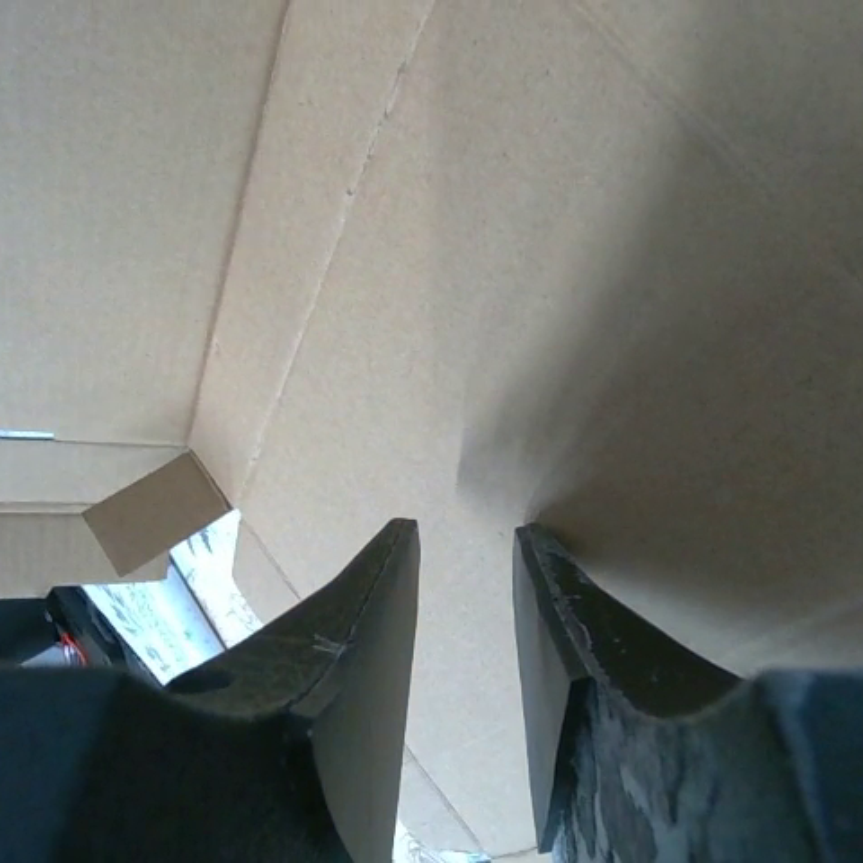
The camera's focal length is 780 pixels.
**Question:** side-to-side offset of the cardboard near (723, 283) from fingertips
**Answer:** 3 cm to the right, roughly.

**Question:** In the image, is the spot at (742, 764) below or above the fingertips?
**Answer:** In the image, the spot at (742, 764) is below the fingertips.

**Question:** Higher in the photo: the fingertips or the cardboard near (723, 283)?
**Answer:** In the photo, the cardboard near (723, 283) appears higher than the fingertips.

